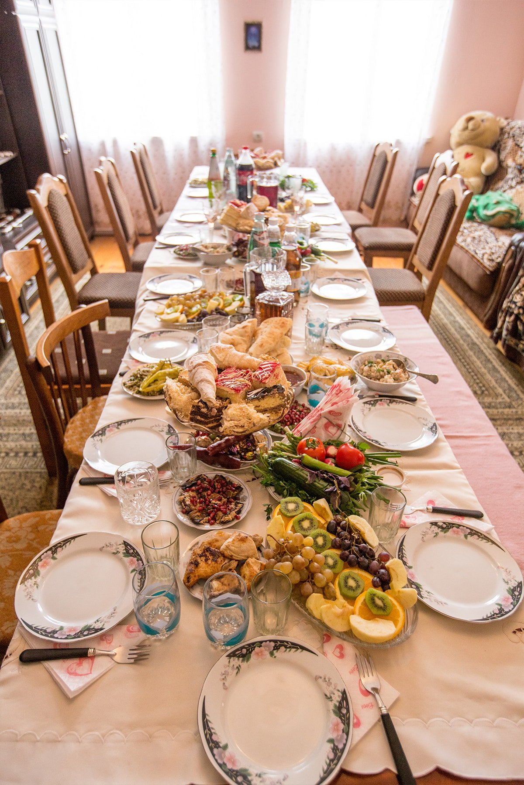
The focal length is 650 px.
true length of the fork @ (x=80, y=653) (metres) = 0.192
the drinking glass @ (x=156, y=599) camera depth (metres) = 1.004
the white dinner plate @ (x=78, y=586) est. width (metres) = 0.225
